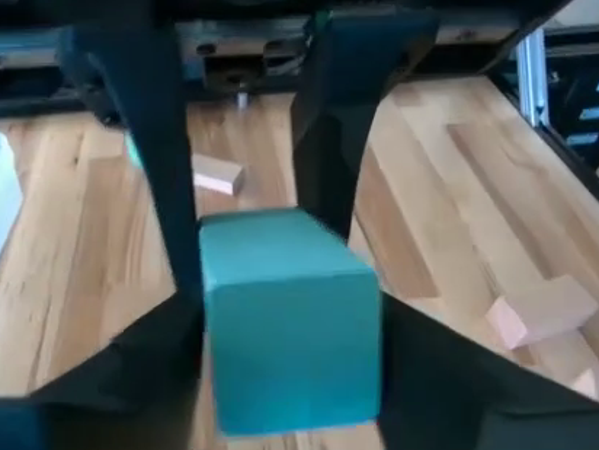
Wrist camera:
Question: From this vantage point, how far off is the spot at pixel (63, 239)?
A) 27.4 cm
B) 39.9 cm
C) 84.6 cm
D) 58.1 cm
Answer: B

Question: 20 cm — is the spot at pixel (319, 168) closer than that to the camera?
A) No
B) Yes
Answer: B

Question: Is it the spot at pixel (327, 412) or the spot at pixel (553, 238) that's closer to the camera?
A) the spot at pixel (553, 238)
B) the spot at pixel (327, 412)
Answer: B

